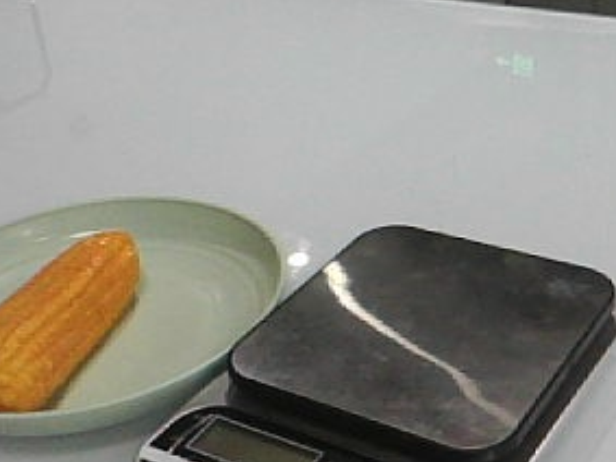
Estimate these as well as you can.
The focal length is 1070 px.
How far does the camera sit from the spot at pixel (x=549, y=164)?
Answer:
Around 68.0 centimetres.
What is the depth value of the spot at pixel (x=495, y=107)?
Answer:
Its depth is about 77.0 centimetres.
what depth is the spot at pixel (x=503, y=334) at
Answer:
Looks like 45.4 centimetres.
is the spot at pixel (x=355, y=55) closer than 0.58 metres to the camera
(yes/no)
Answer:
no
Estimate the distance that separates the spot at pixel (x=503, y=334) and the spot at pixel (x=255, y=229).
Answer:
My estimate is 17.5 centimetres.
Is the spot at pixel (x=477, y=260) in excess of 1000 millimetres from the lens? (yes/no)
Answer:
no
